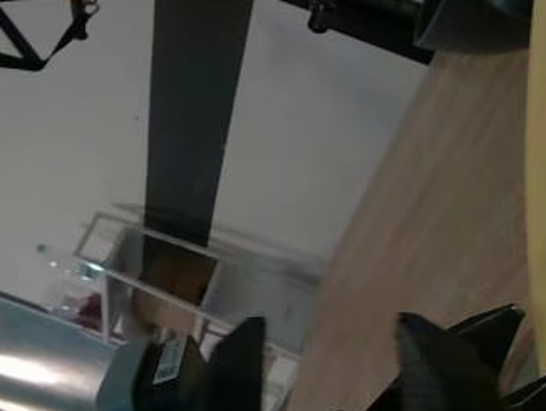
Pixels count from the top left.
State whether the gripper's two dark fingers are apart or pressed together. The two fingers are apart, with a clear gap between them.
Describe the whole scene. The view is tilted and somewhat blurry, with dark gripper fingers at the bottom and a brown wood-toned surface on the right. A pale area crossed by a wide dark band fills much of the upper left. Below it are a white-framed open structure holding some items and a shiny metallic surface in the corner.
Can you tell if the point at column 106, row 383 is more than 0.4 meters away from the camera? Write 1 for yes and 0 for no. 0
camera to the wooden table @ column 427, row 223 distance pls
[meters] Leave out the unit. 0.490
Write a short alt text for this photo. A tilted, blurry view from a gripper camera shows a wood-toned surface beside a pale wall with a dark stripe and a white-framed rack.
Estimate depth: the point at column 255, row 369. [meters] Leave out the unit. 0.083
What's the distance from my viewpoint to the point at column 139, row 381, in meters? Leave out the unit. 0.200
